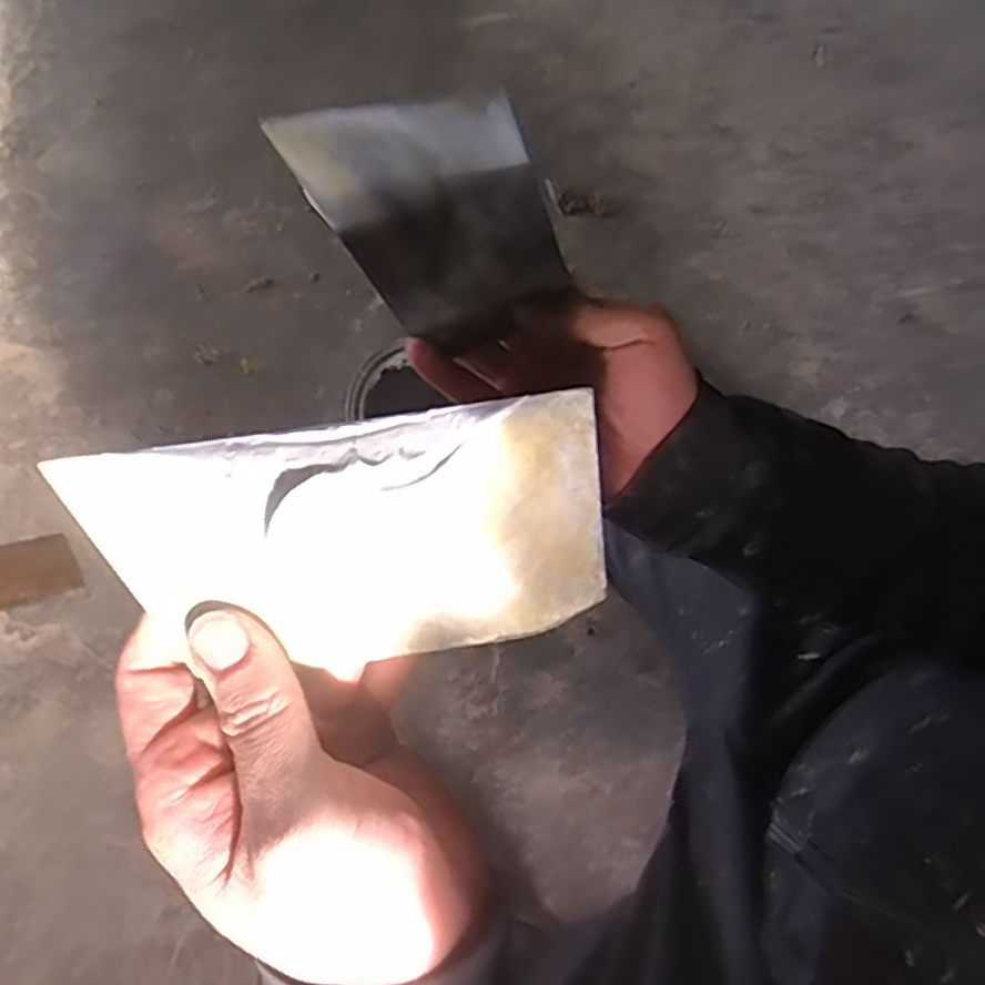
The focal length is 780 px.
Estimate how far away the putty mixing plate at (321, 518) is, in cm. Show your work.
Endpoints: (56, 497), (596, 423)
Physical span ≈ 15.0 cm
Span in pixels = sqrt((596 - 56)^2 + (497 - 423)^2) = 545 px
Distance from the camera = focal length * physical span / span in pixels = 780 * 15.0 / 545 = 21.5 cm
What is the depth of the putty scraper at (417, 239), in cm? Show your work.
Endpoints: (312, 111), (468, 350)
Physical span ≈ 10.9 cm
Span in pixels = sqrt((468 - 312)^2 + (350 - 111)^2) = 285 px
Distance from the camera = focal length * physical span / span in pixels = 780 * 10.9 / 285 = 29.8 cm
